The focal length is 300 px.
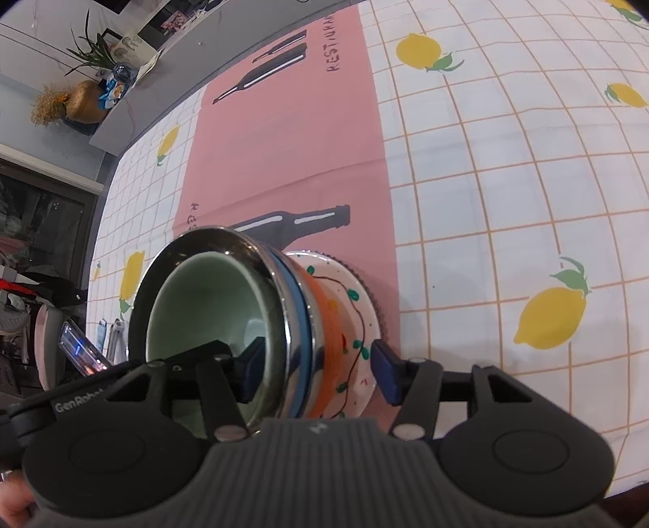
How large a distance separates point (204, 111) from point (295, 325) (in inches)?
18.16

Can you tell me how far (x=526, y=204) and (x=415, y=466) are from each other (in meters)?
0.200

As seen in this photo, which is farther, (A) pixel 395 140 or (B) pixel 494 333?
(A) pixel 395 140

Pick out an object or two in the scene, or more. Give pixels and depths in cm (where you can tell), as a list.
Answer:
- lemon-print checked tablecloth [507,163]: 18.6 cm
- blue band [302,332]
- pink printed placemat [292,142]: 29.9 cm
- white painted ceramic plate [357,284]: 20.1 cm
- pale green ceramic bowl [203,309]: 15.7 cm

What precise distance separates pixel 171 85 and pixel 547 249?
1931mm

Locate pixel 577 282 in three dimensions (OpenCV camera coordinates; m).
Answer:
(0.169, 0.007, 0.148)

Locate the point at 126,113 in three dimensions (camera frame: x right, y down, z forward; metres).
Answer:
(-1.305, -1.065, 1.520)

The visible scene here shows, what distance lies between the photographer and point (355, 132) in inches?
10.27

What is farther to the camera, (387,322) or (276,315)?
(387,322)

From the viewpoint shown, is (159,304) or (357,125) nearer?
(159,304)

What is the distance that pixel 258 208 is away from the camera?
303mm

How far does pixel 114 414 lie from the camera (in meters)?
0.053

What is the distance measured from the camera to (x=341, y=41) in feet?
0.981

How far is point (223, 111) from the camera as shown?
39.2cm

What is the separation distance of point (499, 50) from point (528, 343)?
0.267m

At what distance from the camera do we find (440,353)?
7.44 inches

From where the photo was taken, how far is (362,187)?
0.246 m

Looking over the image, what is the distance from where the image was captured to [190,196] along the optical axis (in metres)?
0.381
